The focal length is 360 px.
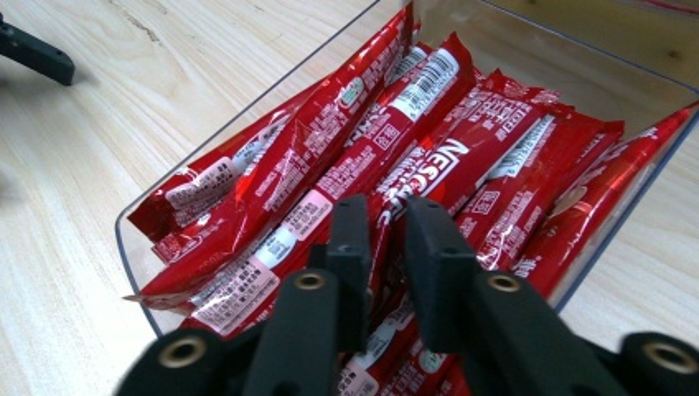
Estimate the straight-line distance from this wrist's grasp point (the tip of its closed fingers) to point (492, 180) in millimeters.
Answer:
38

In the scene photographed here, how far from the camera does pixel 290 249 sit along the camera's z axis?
0.116 meters

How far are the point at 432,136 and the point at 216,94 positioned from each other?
169 millimetres

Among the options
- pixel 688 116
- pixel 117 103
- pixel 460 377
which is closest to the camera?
pixel 460 377

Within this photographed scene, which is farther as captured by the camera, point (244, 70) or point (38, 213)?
point (244, 70)

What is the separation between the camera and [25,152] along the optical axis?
0.737 ft

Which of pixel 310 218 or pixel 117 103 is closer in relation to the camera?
pixel 310 218

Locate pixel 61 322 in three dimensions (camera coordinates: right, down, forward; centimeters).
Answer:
(-13.4, 5.8, 16.6)

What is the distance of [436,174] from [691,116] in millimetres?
81

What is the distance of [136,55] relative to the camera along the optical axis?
271mm

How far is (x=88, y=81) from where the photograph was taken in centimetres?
25.8

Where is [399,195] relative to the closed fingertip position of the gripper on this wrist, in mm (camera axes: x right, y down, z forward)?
(4, -7, -20)

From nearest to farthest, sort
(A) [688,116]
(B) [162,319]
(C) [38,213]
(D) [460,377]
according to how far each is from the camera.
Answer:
(D) [460,377], (A) [688,116], (B) [162,319], (C) [38,213]

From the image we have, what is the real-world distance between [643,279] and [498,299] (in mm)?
152

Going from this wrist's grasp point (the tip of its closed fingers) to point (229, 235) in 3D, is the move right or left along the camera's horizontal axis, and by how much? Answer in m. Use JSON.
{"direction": "left", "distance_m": 0.046}

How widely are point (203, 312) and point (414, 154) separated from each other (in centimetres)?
8.6

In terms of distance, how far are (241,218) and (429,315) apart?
0.068 metres

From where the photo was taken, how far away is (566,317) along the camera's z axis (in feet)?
0.513

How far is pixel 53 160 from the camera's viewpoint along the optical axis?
219 millimetres

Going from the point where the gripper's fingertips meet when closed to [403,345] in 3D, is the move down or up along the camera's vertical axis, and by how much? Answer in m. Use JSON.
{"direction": "down", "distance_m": 0.031}

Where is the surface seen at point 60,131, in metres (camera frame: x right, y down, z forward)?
(-0.189, -0.044, 0.233)

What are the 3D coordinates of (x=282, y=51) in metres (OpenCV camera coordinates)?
(-0.049, -0.107, 0.263)

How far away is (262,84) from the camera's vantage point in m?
0.245

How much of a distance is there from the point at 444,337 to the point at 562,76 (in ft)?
0.684

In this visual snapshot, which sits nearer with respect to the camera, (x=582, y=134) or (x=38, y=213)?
(x=582, y=134)

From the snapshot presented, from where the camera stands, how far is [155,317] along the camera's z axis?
0.541 feet

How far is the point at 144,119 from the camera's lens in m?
0.234
